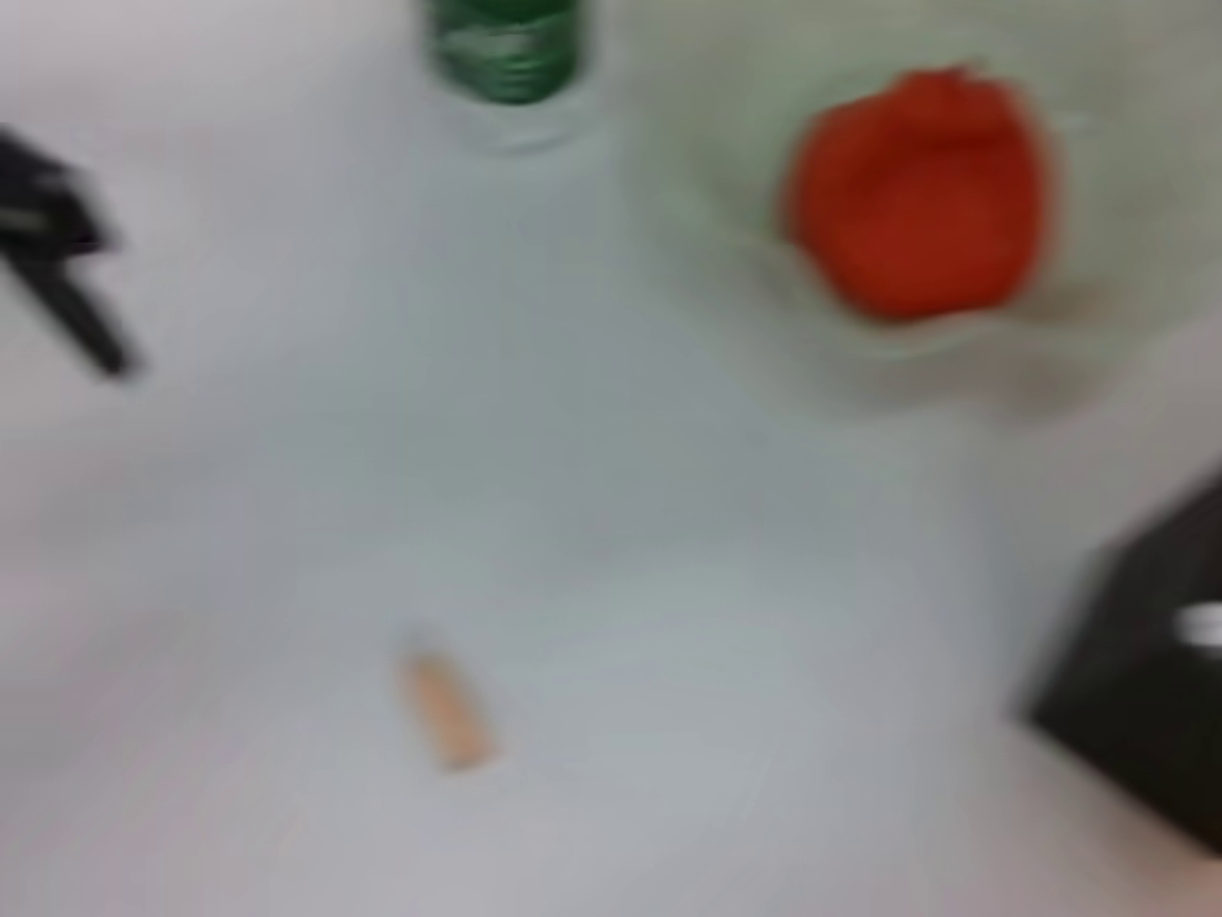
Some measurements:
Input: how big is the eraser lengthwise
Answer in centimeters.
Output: 3.8 centimeters
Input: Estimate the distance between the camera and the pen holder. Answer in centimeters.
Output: 29.2 centimeters
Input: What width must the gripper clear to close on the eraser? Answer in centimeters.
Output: 1.7 centimeters
